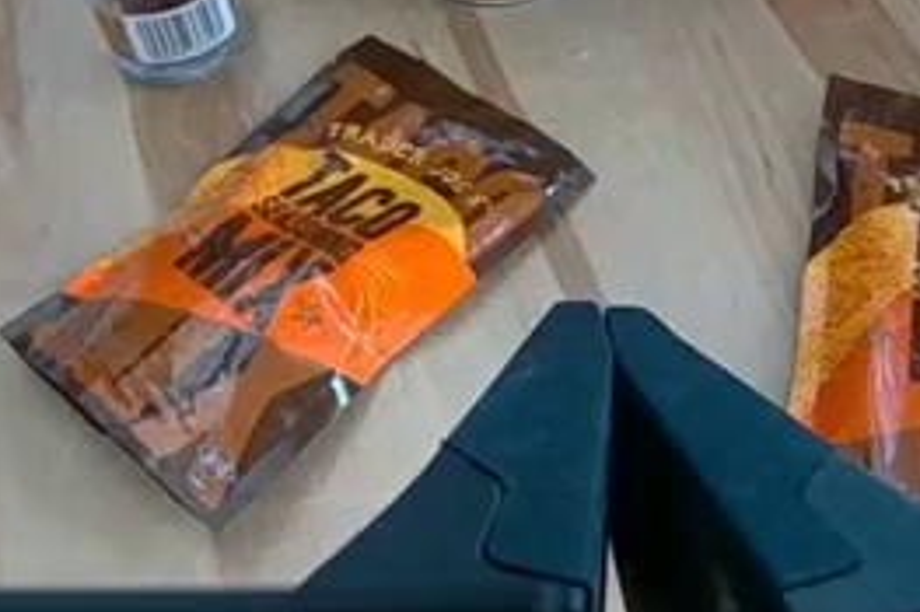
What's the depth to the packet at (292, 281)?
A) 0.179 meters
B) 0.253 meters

B) 0.253 meters

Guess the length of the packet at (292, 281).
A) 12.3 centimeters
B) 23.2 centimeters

A) 12.3 centimeters

